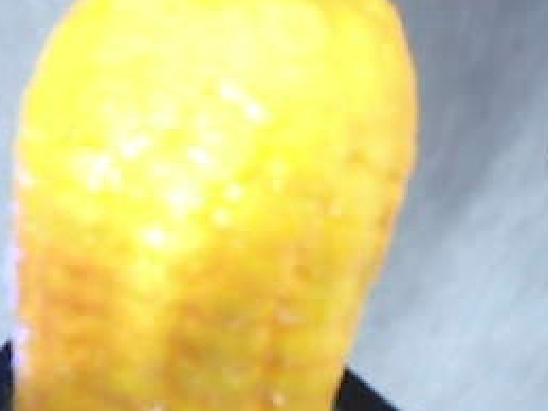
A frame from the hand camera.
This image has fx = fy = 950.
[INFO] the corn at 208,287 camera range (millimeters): 88
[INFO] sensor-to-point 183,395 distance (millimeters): 91
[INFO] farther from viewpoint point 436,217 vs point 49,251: point 436,217
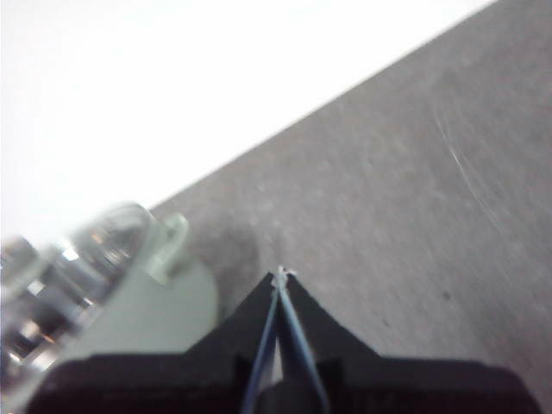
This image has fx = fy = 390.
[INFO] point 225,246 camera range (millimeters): 555
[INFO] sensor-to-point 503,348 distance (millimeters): 255
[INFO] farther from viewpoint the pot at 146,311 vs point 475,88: point 475,88
